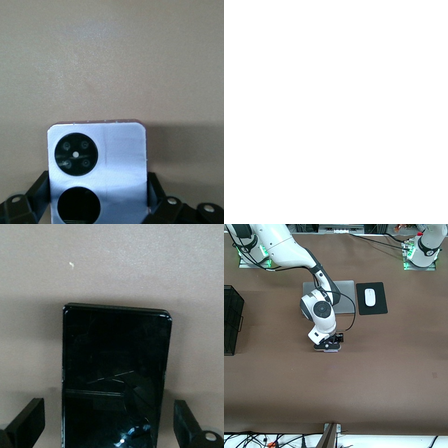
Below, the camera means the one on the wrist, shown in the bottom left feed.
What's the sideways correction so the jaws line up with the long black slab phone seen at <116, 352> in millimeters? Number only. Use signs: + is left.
-6
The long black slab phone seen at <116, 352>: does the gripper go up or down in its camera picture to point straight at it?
up
